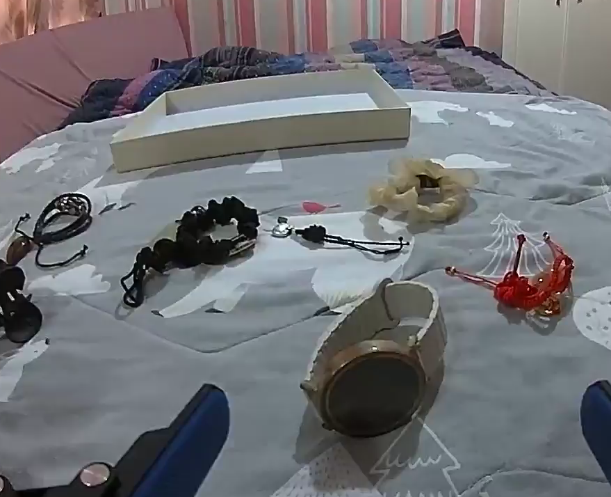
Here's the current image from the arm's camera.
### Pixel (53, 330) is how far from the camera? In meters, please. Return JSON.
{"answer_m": 0.238}

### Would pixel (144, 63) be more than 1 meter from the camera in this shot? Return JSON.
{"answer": true}

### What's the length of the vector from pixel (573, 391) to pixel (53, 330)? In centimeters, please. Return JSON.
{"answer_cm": 29.6}

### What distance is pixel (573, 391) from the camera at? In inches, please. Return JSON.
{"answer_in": 6.2}

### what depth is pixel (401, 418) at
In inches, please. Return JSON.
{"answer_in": 6.4}

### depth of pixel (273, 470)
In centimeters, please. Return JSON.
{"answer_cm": 15.2}

